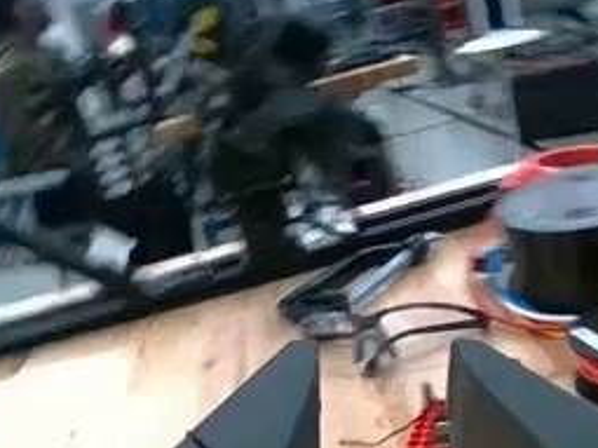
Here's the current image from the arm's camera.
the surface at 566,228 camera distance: 19.4 in
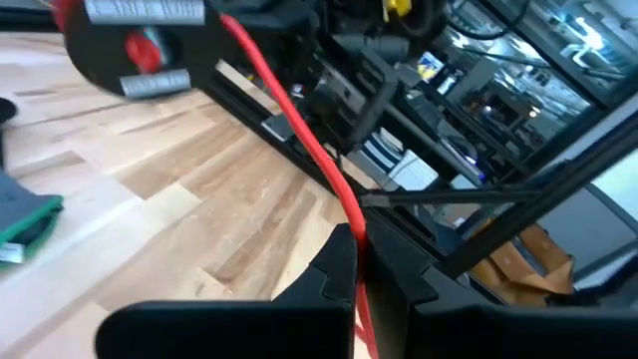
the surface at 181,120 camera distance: 19.1 in
